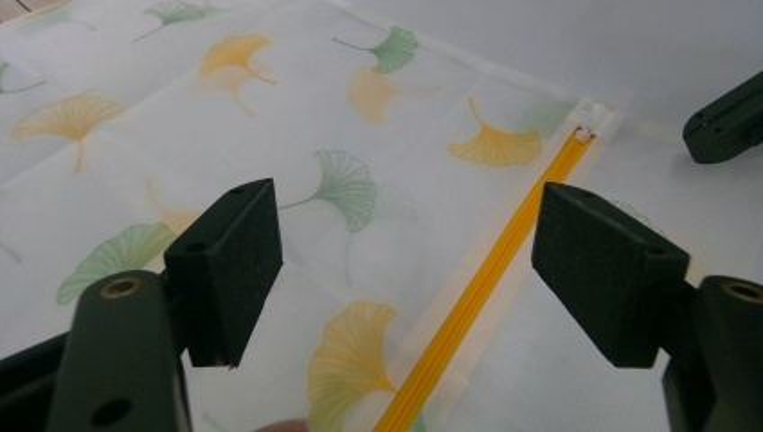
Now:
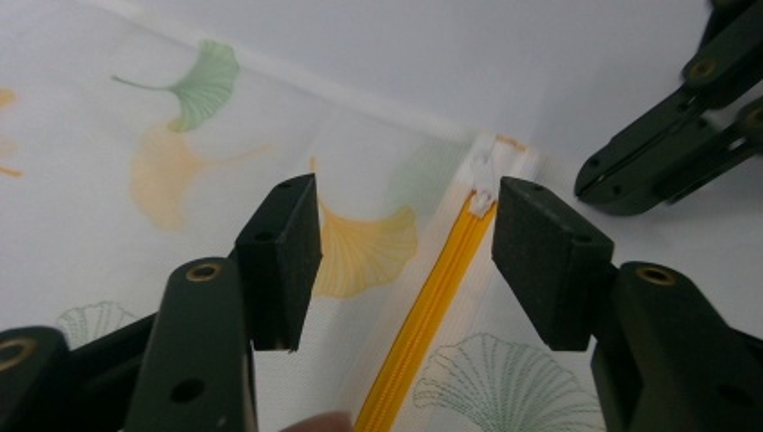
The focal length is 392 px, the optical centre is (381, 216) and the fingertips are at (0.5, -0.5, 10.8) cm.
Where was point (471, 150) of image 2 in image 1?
[578, 105]
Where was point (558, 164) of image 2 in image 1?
[637, 121]
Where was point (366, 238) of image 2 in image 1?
[508, 141]
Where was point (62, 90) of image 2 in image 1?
[300, 41]
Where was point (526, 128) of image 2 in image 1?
[624, 97]
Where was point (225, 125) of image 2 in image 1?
[410, 73]
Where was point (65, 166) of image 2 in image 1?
[305, 81]
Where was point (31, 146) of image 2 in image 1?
[282, 68]
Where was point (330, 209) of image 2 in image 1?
[484, 124]
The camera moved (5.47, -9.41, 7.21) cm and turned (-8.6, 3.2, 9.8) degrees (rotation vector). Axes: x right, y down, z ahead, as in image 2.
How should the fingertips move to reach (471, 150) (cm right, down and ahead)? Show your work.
Match in image 1: (578, 105)
Lens distortion: small
With the camera's turn undone = (578, 105) rotated by (8.6, -3.2, -9.8) degrees = (535, 10)
Shift in y = 10 - 150 = -140 px
Pixels from centre = 10 - 216 = -206 px
Depth = (focal length × move down - pixels from centre × move ahead) / shift = (392 × (-9.41) - (-206) × 7.21) / (-140) = (-3688.72 - (-1485.26)) / (-140) = -2203.46 / (-140) = 15.7 cm
Right of the camera = (x - centre x) × depth / focal length = (471 - 381) × 15.7 / 392 = 3.6 cm
Down from the camera = (y - centre y) × depth / focal length = (150 - 216) × 15.7 / 392 = -2.6 cm
From the fingertips = (right, down, depth) - fingertips = (3.6, -2.6, 15.7) - (0.5, -0.5, 10.8) = (3.1, -2.1, 4.9) cm
If I closed now, would that point be between the fingertips? no
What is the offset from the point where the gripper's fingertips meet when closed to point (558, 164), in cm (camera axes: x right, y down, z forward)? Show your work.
Match in image 1: (637, 121)
Lens distortion: small
With the camera's turn undone = (637, 121) rotated by (8.6, -3.2, -9.8) degrees = (595, 18)
Shift in y = 18 - 164 = -146 px
Pixels from centre = 18 - 216 = -198 px
Depth = (focal length × move down - pixels from centre × move ahead) / shift = (392 × (-9.41) - (-198) × 7.21) / (-146) = (-3688.72 - (-1427.58)) / (-146) = -2261.14 / (-146) = 15.5 cm
Right of the camera = (x - centre x) × depth / focal length = (558 - 381) × 15.5 / 392 = 7.0 cm
Down from the camera = (y - centre y) × depth / focal length = (164 - 216) × 15.5 / 392 = -2.1 cm
From the fingertips = (right, down, depth) - fingertips = (7.0, -2.1, 15.5) - (0.5, -0.5, 10.8) = (6.5, -1.6, 4.7) cm
If I closed now, would that point be between the fingertips? no
